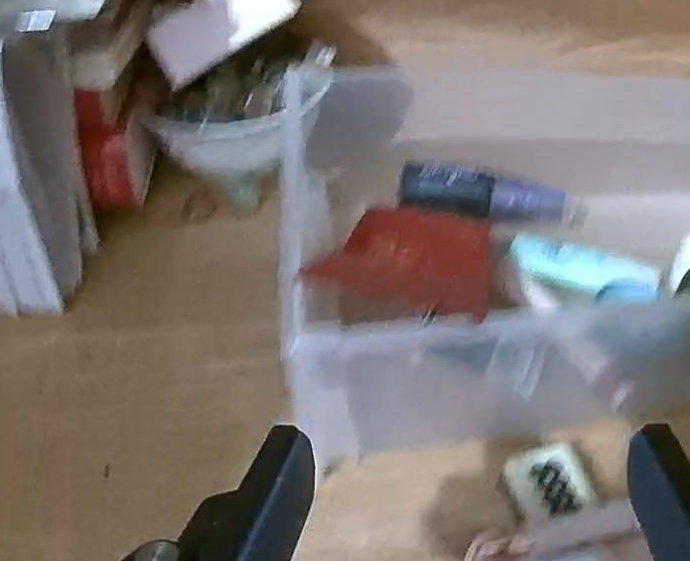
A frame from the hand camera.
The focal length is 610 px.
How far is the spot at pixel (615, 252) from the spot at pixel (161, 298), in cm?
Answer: 22.9cm
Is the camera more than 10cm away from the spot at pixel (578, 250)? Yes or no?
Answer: yes
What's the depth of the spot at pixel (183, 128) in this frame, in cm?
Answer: 28.8cm
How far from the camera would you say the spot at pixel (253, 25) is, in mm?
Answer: 281mm
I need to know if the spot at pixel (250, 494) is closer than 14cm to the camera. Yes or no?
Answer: yes
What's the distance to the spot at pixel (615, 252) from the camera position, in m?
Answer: 0.295m
